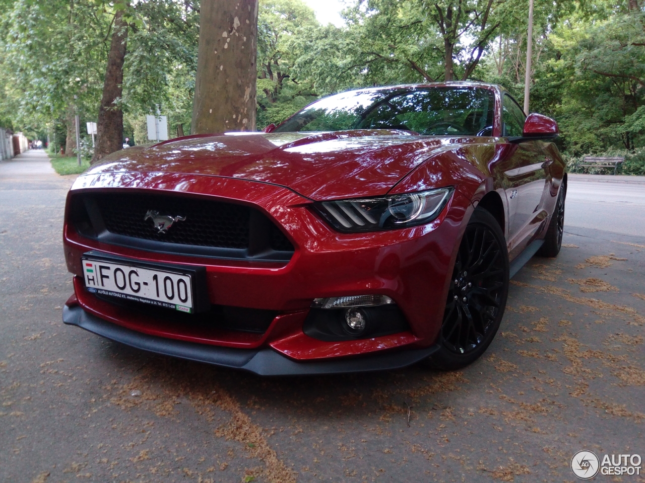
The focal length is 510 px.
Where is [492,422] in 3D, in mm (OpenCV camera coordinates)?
(609, 651, 1848)

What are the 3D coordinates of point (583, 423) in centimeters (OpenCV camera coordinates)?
(94, 65, 185)

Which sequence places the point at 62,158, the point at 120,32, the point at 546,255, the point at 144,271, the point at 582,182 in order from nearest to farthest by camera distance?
the point at 144,271
the point at 546,255
the point at 120,32
the point at 582,182
the point at 62,158

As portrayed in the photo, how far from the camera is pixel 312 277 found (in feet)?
5.67

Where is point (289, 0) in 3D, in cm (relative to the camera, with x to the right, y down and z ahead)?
(-234, -1713, 3644)

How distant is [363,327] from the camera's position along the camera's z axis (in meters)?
1.82

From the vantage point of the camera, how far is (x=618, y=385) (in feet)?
7.11

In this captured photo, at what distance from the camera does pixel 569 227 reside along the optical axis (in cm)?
672

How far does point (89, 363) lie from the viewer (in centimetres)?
232

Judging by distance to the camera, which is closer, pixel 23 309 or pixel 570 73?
pixel 23 309

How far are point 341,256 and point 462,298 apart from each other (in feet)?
2.48

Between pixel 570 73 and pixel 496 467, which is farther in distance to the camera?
pixel 570 73

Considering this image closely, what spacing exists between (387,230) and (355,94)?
213cm

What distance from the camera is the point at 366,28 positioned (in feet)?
70.9

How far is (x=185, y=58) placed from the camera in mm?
12016

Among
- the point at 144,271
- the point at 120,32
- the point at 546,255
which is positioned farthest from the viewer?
the point at 120,32

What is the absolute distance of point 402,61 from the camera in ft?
71.5

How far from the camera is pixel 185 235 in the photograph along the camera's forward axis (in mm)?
1990

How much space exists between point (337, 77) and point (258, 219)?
21.6m

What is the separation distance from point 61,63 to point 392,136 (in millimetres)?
12273

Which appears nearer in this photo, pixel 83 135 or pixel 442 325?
pixel 442 325

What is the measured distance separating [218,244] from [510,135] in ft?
7.39

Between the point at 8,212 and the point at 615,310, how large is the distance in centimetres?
791
